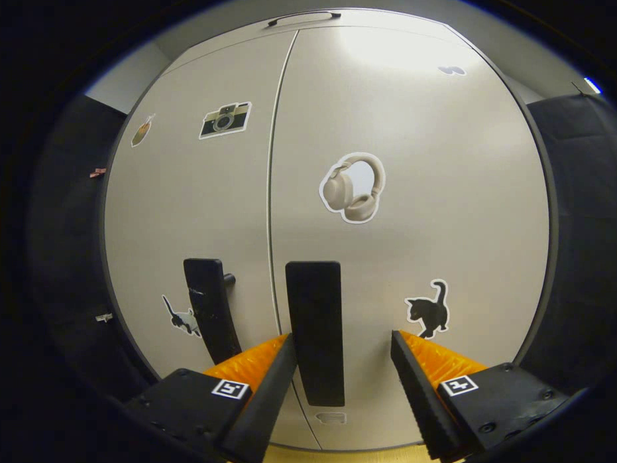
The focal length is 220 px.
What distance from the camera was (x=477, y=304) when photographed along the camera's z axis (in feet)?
0.378

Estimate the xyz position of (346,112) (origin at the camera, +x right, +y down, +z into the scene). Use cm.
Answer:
(2.4, -10.0, 13.2)

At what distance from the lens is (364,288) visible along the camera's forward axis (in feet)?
0.431

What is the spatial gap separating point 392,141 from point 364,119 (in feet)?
0.091

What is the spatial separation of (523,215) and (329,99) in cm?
19.0

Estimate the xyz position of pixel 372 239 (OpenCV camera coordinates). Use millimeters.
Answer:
(41, 5, 130)

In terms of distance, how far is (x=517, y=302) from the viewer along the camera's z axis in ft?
0.346

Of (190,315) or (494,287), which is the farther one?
(190,315)

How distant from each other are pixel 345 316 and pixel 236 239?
97 millimetres

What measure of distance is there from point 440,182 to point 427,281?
78mm

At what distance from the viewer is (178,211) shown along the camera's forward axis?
157mm

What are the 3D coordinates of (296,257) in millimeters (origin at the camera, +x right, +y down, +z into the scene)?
(-8, 19, 139)

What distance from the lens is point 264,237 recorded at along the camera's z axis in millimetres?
142

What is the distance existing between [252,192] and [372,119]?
104 millimetres

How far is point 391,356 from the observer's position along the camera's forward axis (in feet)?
0.394

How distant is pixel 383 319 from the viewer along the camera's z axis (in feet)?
0.423

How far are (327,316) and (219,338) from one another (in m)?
0.078

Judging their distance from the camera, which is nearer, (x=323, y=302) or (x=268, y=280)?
(x=323, y=302)

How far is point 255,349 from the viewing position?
0.354 ft

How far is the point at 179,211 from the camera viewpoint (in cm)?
15.7
